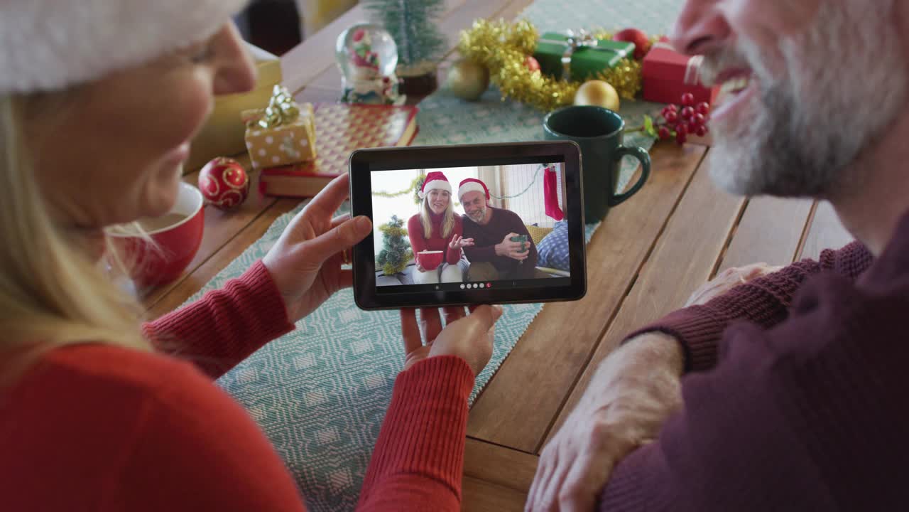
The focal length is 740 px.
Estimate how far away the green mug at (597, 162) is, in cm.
112.7
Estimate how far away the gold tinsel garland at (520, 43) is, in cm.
148.0
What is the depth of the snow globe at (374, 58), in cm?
146.9
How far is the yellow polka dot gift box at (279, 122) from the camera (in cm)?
126.7
